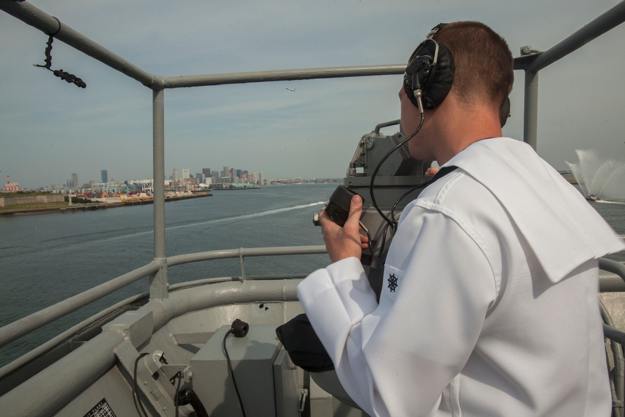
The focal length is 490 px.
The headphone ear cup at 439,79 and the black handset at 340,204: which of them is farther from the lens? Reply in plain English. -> Between the headphone ear cup at 439,79 and the black handset at 340,204, the object deeper in the scene is the black handset.
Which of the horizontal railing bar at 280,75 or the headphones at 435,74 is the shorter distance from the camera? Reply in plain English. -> Looking at the horizontal railing bar at 280,75 and the headphones at 435,74, the camera sits closer to the headphones.
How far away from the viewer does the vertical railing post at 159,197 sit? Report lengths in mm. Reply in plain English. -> From the lens, the vertical railing post at 159,197 is about 1996 millimetres away.
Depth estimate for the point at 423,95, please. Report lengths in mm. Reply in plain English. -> The point at 423,95 lies at roughly 868 millimetres from the camera.
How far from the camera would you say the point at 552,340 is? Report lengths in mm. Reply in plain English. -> Relative to the camera, the point at 552,340 sits at a depth of 710 millimetres.
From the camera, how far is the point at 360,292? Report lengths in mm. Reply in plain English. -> The point at 360,292 lies at roughly 836 millimetres from the camera.
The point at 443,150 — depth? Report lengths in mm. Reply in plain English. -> The range from the camera to the point at 443,150 is 862 millimetres.
